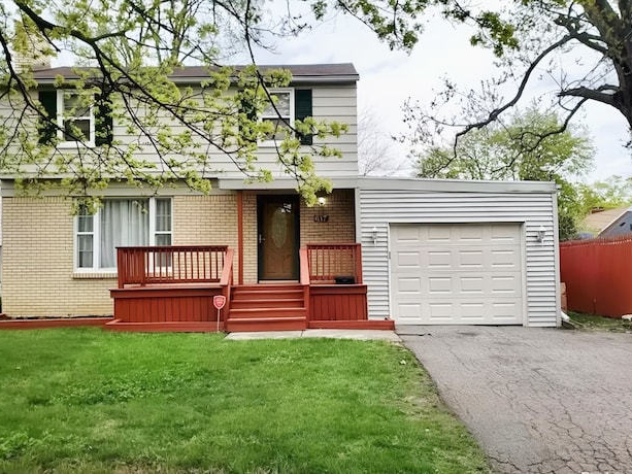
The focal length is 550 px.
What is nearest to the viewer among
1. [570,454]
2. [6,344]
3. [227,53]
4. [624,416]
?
[570,454]

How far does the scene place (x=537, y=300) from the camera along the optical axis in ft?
36.2

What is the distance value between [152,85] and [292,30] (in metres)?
2.19

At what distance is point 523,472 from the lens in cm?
336

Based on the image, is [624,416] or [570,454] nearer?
[570,454]

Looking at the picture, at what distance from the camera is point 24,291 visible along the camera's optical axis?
38.9ft

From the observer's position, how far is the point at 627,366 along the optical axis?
262 inches

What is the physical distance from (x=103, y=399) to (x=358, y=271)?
617cm

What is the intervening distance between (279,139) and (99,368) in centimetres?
695

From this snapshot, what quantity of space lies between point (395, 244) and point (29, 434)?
8.22 meters

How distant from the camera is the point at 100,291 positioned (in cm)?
1175

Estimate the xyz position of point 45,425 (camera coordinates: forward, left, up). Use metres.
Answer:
(4.18, 2.05, -1.43)

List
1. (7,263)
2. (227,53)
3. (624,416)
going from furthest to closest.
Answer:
(7,263)
(227,53)
(624,416)

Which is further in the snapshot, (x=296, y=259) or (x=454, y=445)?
(x=296, y=259)

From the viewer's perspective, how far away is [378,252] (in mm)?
11061

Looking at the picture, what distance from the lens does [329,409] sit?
4.49 metres

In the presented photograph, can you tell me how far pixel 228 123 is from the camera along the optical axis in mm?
5524

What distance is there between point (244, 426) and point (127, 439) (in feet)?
2.72

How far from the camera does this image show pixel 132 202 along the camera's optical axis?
12.1 meters

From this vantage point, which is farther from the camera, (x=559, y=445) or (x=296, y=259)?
(x=296, y=259)

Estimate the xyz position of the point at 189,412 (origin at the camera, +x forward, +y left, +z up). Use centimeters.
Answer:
(447, 103, -143)

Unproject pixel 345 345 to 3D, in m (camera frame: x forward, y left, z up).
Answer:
(7.73, -0.42, -1.53)

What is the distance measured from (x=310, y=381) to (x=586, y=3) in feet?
15.3
